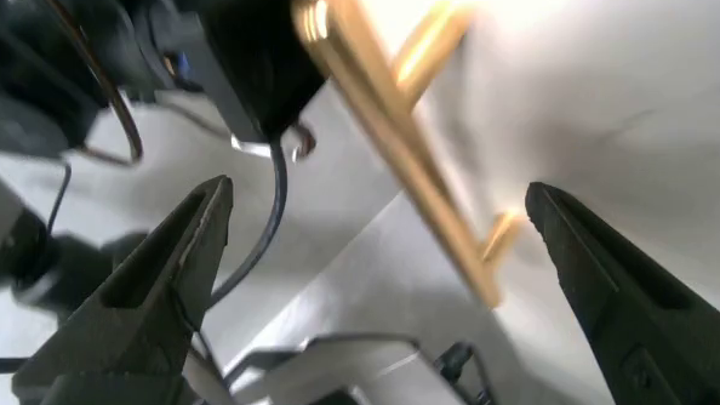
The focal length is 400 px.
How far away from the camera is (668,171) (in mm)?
133

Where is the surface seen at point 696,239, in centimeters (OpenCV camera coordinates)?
(12.5, 1.4, 14.7)

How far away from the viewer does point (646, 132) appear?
0.128m

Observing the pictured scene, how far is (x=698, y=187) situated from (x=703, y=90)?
0.133 feet

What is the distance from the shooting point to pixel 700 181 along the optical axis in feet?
0.417

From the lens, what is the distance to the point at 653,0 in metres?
0.097

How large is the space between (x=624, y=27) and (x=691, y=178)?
0.058 metres

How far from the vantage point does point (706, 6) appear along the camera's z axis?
9.0cm

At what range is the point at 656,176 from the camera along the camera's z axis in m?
0.139

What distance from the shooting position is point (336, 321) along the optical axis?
0.869 metres

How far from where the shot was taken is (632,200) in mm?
158

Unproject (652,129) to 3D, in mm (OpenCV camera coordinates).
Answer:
(94, -23, 126)

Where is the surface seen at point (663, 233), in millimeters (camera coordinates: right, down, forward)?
(122, 12, 158)

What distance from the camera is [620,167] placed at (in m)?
0.149
